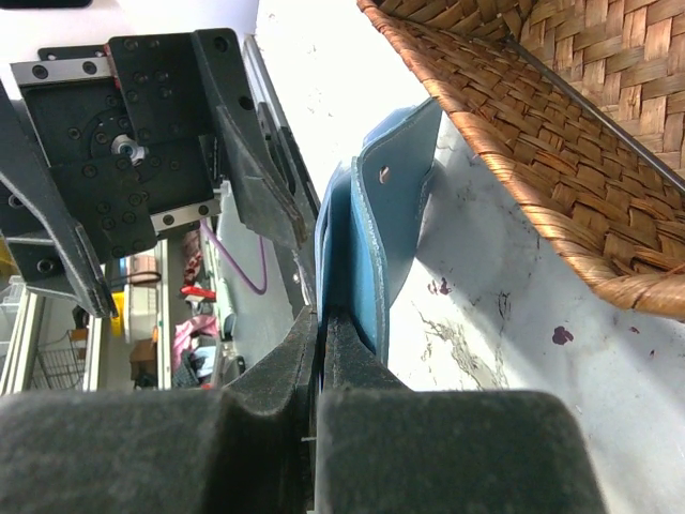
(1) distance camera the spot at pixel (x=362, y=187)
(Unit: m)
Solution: 0.123 metres
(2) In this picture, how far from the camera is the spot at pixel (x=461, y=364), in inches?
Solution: 9.1 inches
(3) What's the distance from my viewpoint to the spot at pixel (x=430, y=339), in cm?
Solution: 25.7 centimetres
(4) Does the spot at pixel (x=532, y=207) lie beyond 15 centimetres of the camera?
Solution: no
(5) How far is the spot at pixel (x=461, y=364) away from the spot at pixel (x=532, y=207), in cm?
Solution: 16.0 centimetres
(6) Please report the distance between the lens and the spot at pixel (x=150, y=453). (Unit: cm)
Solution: 3.1 centimetres
